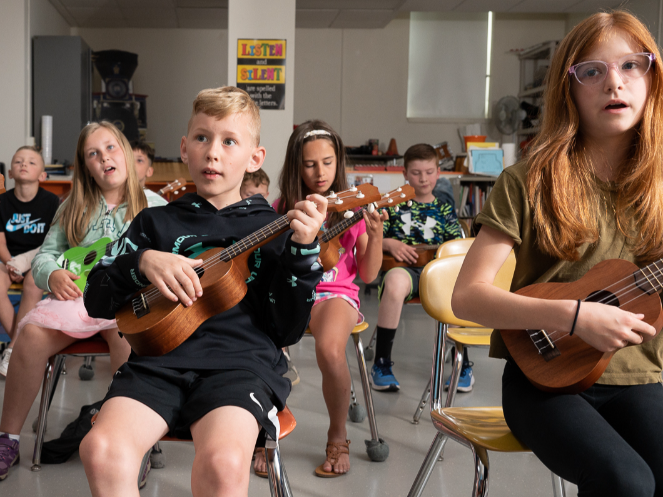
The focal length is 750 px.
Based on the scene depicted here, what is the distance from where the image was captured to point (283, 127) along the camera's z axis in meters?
4.94

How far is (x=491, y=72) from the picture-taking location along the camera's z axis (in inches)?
346

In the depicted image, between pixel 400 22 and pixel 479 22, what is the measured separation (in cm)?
85

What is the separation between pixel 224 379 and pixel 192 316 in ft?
0.46

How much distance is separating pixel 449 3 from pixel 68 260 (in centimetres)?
645

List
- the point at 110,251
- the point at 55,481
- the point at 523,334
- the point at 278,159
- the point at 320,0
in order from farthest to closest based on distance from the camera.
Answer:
the point at 320,0, the point at 278,159, the point at 55,481, the point at 110,251, the point at 523,334

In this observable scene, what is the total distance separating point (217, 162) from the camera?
1450 millimetres

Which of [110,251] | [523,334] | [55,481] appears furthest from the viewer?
[55,481]

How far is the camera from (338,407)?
7.12 feet

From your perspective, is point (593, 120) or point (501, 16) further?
point (501, 16)

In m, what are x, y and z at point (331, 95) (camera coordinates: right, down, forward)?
(-0.02, -1.74, 8.70)

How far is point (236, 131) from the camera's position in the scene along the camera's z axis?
57.8 inches

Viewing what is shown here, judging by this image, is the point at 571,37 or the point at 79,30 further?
the point at 79,30

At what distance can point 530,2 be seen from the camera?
25.9ft

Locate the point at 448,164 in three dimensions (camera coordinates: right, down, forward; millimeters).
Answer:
(1063, -787, 7300)

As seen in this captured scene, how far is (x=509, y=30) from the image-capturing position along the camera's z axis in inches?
344

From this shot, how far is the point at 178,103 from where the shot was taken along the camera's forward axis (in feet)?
28.0

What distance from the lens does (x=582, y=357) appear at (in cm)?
126

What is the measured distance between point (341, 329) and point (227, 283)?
0.89 metres

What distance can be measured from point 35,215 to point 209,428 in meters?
2.57

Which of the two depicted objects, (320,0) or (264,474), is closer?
(264,474)

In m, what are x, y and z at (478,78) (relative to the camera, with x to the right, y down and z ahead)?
(1.59, -1.90, 8.79)

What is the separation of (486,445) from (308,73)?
770 cm
